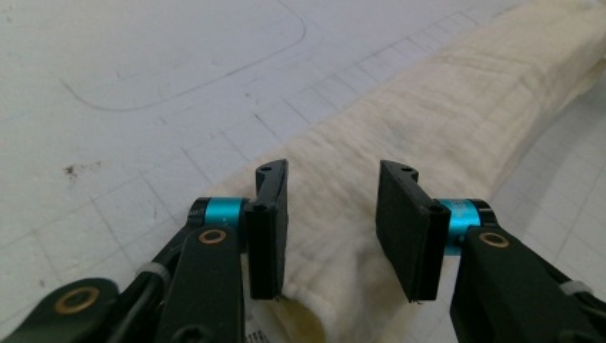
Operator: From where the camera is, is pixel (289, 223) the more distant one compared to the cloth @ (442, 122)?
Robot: No.
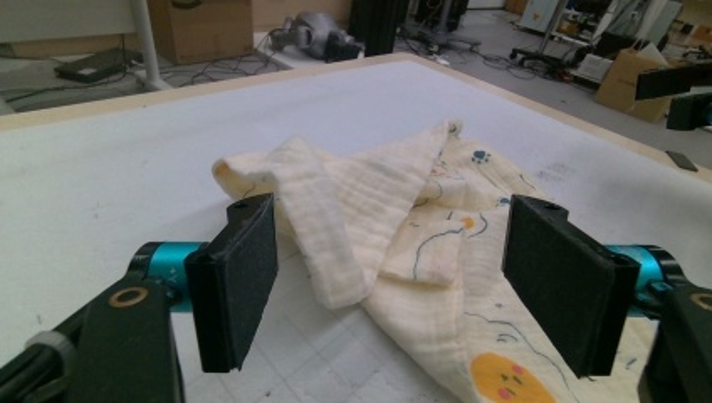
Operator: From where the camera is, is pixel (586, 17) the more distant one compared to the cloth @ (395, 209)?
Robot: Yes.
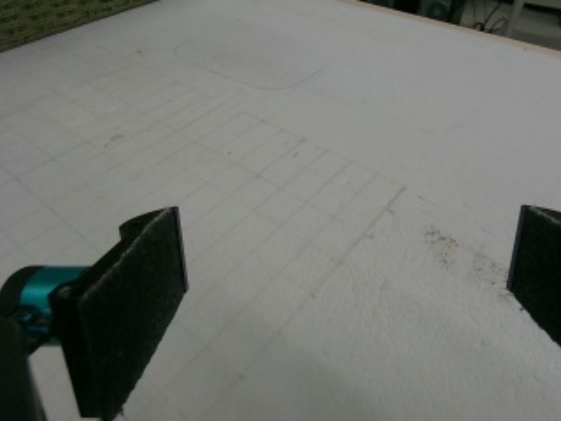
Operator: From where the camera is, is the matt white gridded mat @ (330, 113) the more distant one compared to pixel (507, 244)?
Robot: Yes.
